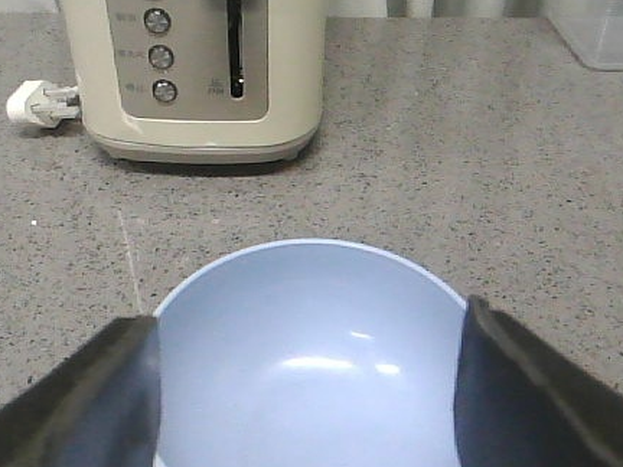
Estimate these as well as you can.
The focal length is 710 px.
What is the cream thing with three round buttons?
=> It is a toaster.
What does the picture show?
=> A gripper's two dark fingers are on either side of a pale blue bowl on a speckled grey-brown worktop, with a cream toaster behind it.
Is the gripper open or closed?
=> Open, fingers wide apart
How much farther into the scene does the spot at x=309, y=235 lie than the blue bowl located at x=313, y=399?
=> 0.088 m
